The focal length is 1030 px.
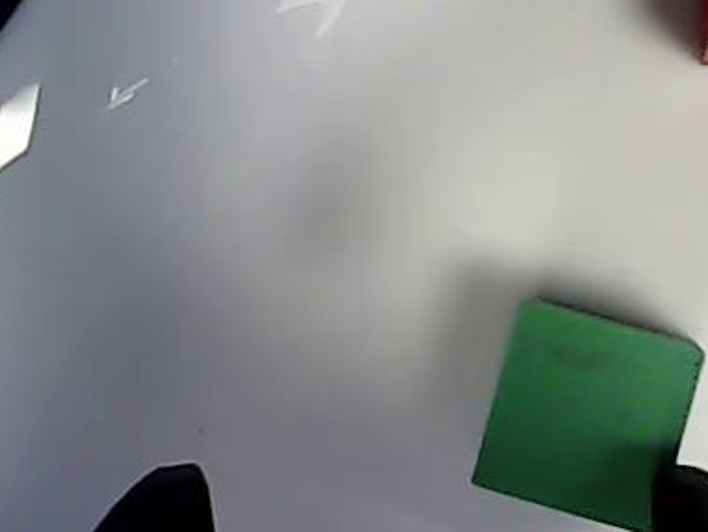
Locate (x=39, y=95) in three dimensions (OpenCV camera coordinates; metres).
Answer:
(-0.045, -0.024, 0.133)

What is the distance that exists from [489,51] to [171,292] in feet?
0.165

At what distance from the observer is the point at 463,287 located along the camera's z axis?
12.1 cm

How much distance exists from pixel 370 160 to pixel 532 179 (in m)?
0.020

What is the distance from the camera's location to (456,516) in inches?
4.80

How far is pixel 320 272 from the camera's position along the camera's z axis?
125mm

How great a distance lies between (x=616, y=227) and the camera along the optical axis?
116 millimetres

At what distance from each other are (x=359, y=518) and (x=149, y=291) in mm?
40

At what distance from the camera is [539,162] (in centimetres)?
11.9

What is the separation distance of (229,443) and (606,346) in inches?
2.04

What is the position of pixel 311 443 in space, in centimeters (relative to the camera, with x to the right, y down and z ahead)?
(-0.6, 2.2, 12.6)

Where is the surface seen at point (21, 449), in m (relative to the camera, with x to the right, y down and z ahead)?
(-0.049, 0.026, 0.136)

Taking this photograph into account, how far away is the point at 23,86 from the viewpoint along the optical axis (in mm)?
133

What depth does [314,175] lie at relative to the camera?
0.125 metres

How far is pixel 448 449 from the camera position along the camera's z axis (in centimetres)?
12.2

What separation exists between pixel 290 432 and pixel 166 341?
2.0cm

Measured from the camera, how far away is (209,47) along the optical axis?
0.418 ft
